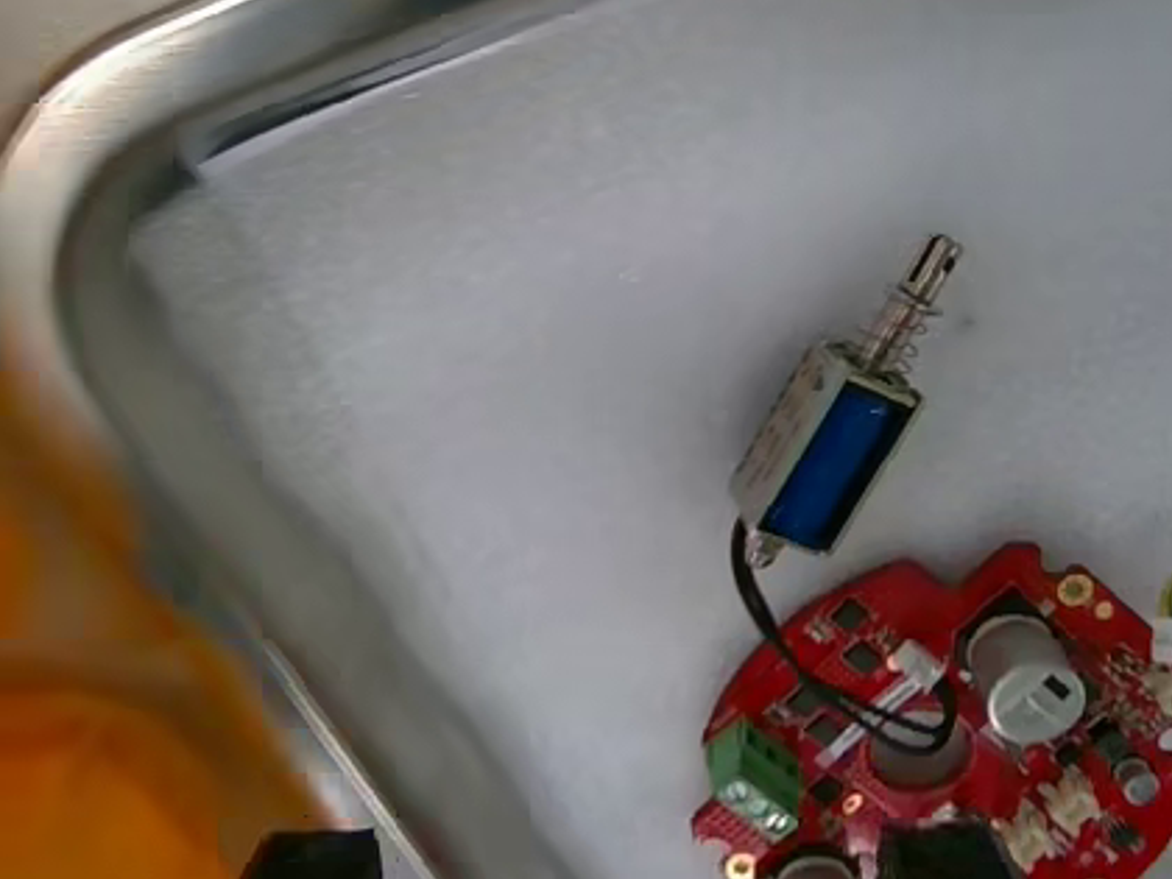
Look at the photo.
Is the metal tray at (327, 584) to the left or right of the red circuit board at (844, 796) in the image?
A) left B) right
A

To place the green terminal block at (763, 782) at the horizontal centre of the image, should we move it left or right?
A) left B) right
A

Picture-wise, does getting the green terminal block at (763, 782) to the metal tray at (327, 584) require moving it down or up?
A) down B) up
B

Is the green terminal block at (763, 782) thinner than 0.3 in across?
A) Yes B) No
B

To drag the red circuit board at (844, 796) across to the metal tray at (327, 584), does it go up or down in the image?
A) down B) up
B

